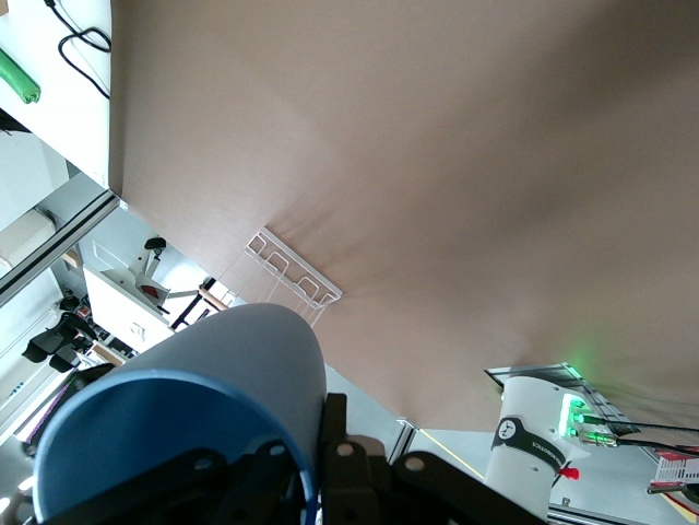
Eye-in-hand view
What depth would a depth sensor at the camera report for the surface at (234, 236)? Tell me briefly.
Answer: 100.6 centimetres from the camera.
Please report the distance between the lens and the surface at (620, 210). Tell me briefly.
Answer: The camera is 47.6 centimetres from the surface at (620, 210).
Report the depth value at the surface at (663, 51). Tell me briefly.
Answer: About 35.2 centimetres from the camera.
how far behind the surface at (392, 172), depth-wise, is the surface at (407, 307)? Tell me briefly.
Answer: Looks like 25.9 centimetres.
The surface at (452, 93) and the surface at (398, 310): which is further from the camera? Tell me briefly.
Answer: That's the surface at (398, 310).
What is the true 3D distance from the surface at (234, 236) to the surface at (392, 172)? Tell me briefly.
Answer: Close to 53.0 centimetres.
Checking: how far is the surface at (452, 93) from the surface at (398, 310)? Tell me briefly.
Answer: Around 50.7 centimetres, point to point.
